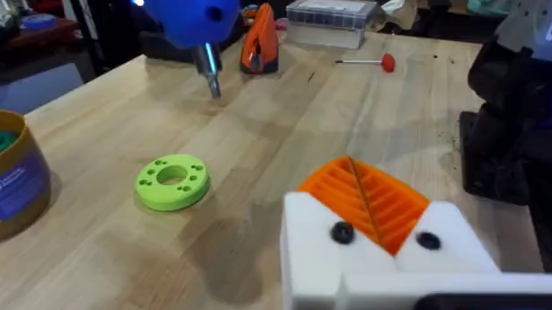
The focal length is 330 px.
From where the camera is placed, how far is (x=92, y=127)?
52.8 cm

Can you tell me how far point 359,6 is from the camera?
79.4 centimetres

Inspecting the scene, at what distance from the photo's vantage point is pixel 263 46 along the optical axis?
64.9cm

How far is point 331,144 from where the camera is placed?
1.607 ft

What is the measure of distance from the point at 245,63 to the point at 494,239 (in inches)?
19.92

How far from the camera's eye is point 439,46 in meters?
0.818

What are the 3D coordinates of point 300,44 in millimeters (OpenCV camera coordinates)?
(62, -279, 828)

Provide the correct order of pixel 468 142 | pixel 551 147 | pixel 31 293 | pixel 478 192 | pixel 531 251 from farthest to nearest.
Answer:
pixel 551 147 → pixel 468 142 → pixel 478 192 → pixel 531 251 → pixel 31 293

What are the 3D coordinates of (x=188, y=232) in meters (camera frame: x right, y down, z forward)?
(-0.097, 0.085, 0.359)

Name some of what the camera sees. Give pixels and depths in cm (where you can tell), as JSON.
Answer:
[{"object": "clear box", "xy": [333, 12]}, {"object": "white holder", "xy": [379, 260]}, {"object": "bucket", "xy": [11, 185], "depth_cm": 32.8}]

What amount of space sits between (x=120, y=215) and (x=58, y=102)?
35.0 cm

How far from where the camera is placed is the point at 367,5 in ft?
2.650

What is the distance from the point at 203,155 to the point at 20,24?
4.259 feet

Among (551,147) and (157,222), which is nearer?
(157,222)

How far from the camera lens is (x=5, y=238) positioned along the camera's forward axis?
352mm

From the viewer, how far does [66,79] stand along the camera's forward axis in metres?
1.363

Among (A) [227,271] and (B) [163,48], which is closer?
(A) [227,271]
